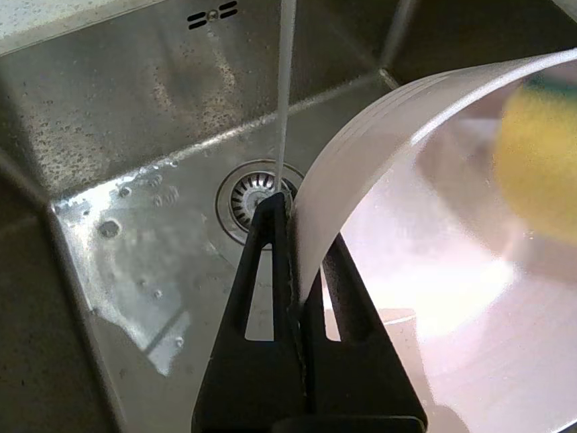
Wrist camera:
pixel (15, 231) z distance from camera (inches) = 14.9
pixel (84, 311) camera depth (inches) = 17.3
pixel (115, 22) compared to pixel (232, 97), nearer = pixel (115, 22)
sensor-to-pixel (57, 176) distance (inches) = 17.9
camera range to pixel (90, 190) (inches) = 19.5
depth to pixel (77, 36) (inches) = 13.5
